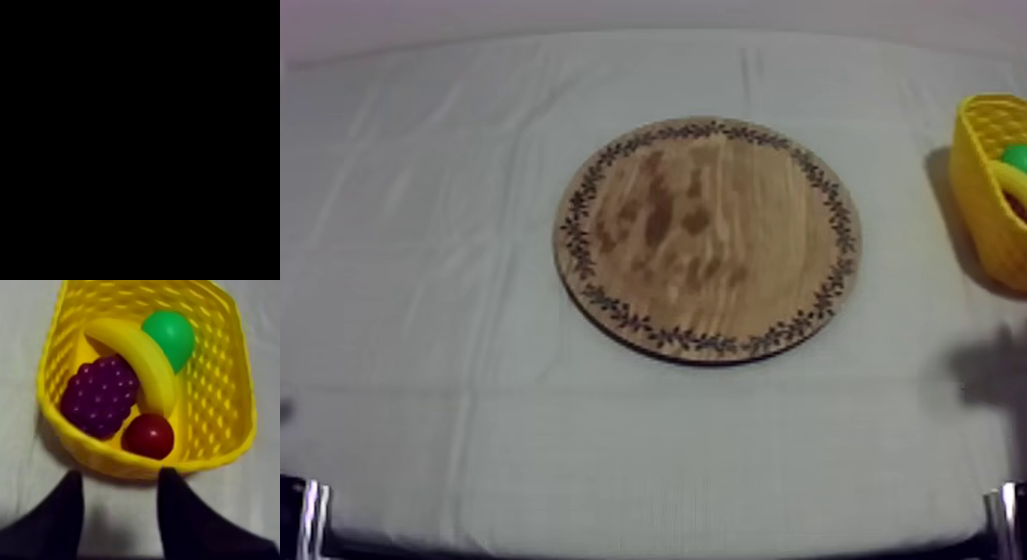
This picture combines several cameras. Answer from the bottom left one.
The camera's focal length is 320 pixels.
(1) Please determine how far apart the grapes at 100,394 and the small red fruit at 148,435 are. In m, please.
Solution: 0.058 m
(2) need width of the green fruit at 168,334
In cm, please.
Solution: 6.2 cm
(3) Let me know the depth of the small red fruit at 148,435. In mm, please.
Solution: 290 mm
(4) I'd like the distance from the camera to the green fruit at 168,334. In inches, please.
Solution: 12.8 in
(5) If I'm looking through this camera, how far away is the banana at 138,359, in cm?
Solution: 30.7 cm
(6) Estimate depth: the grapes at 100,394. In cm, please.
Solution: 28.8 cm
